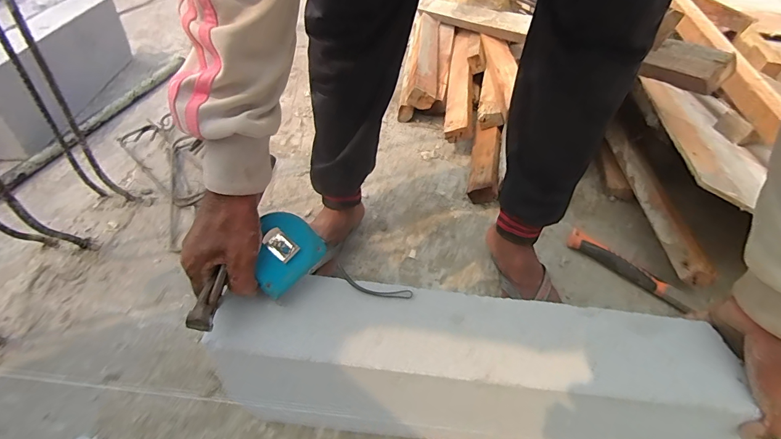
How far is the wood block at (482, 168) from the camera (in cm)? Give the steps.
Endpoints: (490, 127), (481, 204)
Physical span ≈ 17.7 cm
Span in the image = sqrt((490 - 481)^2 + (204 - 127)^2) = 78 px
Focal length ≈ 380 px
Distance = focal length * physical span / span in the image = 380 * 17.7 / 78 = 86.2 cm
